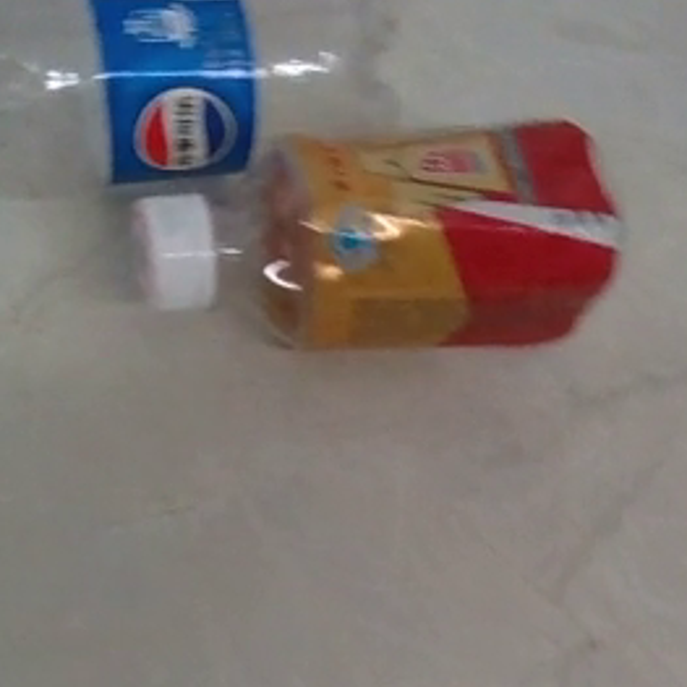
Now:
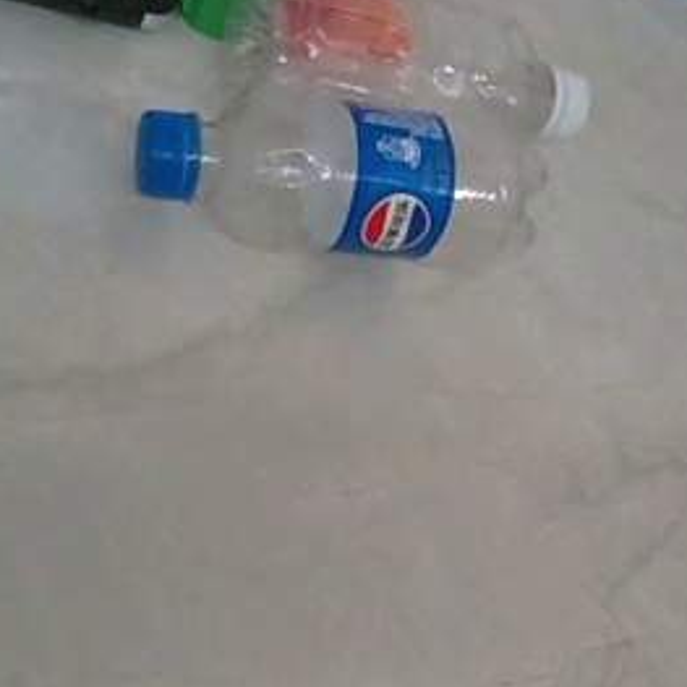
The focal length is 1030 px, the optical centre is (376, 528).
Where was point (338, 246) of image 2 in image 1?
[119, 176]
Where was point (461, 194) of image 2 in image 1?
[264, 72]
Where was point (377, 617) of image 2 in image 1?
[221, 677]
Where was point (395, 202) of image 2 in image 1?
[171, 101]
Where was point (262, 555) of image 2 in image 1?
[48, 620]
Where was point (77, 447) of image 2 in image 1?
out of view
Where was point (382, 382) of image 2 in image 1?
[214, 347]
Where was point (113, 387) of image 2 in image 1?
out of view
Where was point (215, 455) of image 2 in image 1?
out of view
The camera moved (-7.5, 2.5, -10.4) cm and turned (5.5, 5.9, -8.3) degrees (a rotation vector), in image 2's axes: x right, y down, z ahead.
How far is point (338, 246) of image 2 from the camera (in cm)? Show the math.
In image 1: (119, 176)
Lens distortion: small
Without the rotation = (119, 176) rotated by (-5.5, -5.9, 8.3) degrees = (60, 234)
Parallax in x = 60 - 338 = -278 px
Pixels from centre = 60 - 376 = -316 px
Depth = (focal length * move right - pixels from centre * move ahead) / parallax = (1030 * (-7.5) - (-316) * (-10.4)) / (-278) = (-7725 - 3286.4) / (-278) = -11011.4 / (-278) = 39.6 cm
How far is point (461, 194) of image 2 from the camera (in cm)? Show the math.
In image 1: (264, 72)
Lens distortion: small
Without the rotation = (264, 72) rotated by (-5.5, -5.9, 8.3) degrees = (221, 162)
Parallax in x = 221 - 461 = -240 px
Pixels from centre = 221 - 376 = -155 px
Depth = (focal length * move right - pixels from centre * move ahead) / parallax = (1030 * (-7.5) - (-155) * (-10.4)) / (-240) = (-7725 - 1612) / (-240) = -9337 / (-240) = 38.9 cm
